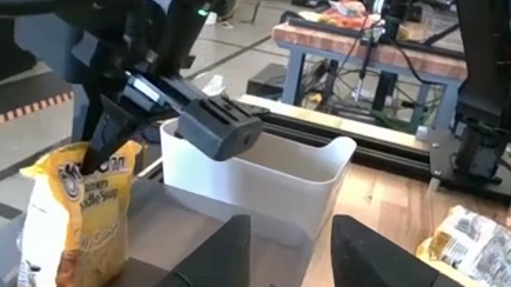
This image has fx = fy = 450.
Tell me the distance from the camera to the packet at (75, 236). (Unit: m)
0.283

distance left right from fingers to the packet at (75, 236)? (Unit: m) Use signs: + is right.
-0.126

